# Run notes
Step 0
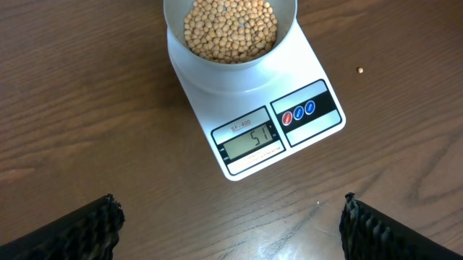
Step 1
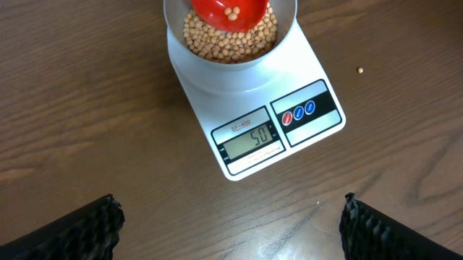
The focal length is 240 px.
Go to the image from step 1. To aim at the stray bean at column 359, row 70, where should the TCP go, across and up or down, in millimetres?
155 millimetres right, 12 millimetres up

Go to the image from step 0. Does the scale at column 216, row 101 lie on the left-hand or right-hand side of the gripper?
Left

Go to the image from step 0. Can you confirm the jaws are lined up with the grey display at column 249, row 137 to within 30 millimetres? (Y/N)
N

